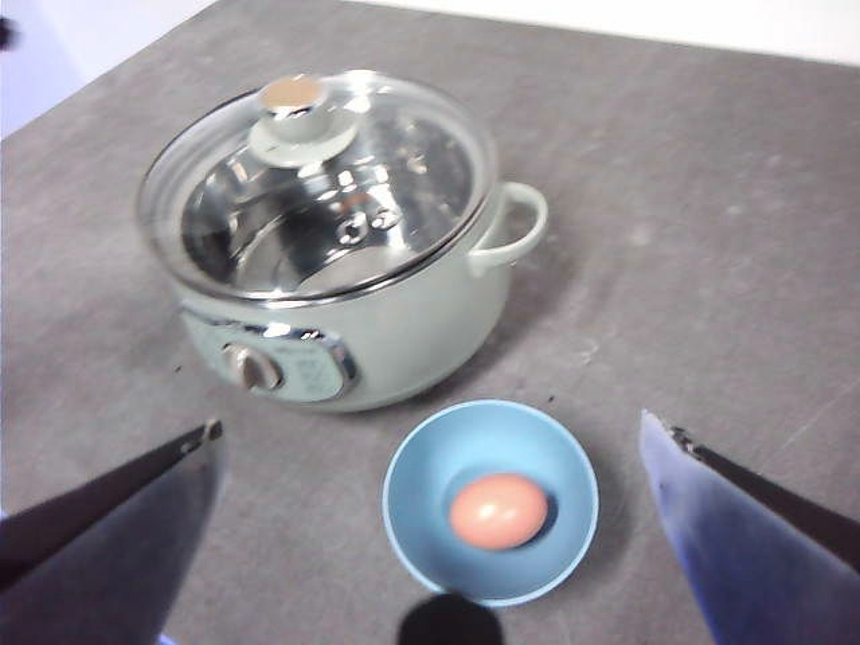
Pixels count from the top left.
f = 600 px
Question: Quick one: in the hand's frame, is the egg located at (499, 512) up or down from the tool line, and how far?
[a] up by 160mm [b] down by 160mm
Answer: b

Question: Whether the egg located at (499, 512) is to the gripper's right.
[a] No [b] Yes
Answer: b

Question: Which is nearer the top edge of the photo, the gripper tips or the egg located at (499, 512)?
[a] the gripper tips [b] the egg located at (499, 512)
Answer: a

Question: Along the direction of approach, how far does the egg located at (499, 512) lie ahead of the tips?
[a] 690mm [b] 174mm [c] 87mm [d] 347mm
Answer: b

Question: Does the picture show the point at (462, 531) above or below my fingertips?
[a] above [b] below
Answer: b

